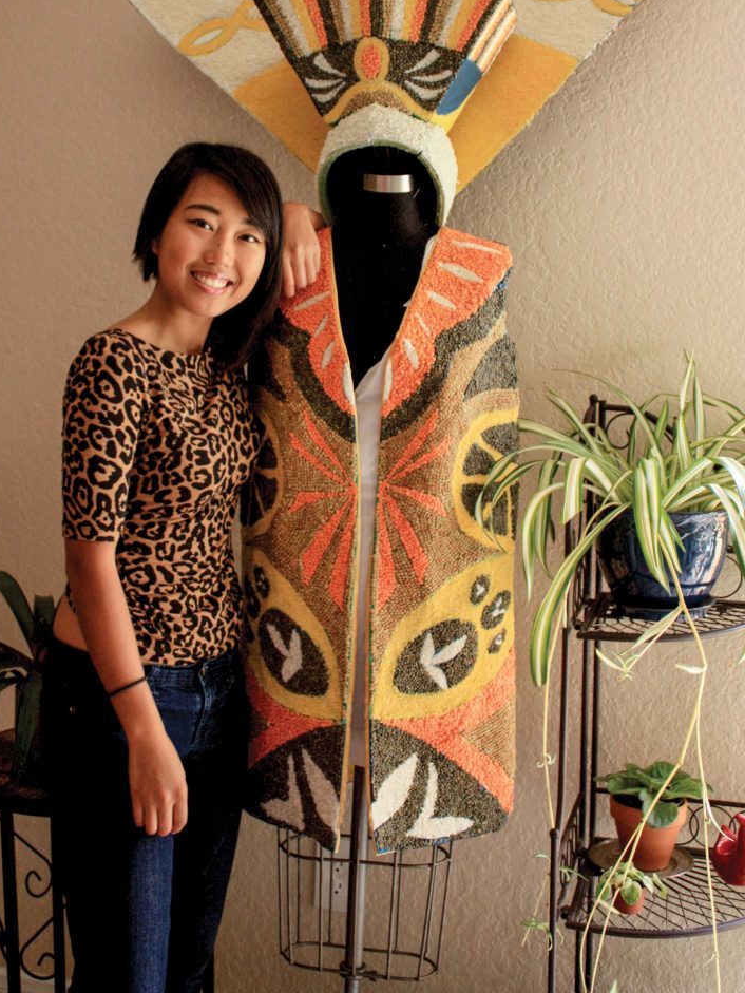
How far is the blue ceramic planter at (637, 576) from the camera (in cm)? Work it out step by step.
Endpoints: (597, 552), (726, 552)
Physical size ≈ 15.9 cm
Size in pixels = 726 - 597 = 129 px
Focal length ≈ 1160 px
Depth = focal length · physical size / size in pixels = 1160 · 15.9 / 129 = 143.0 cm
